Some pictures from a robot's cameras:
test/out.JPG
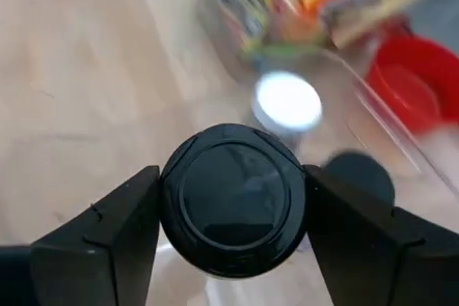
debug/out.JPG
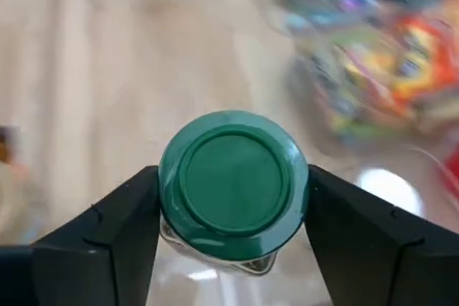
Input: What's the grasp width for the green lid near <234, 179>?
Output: ~0.043 m
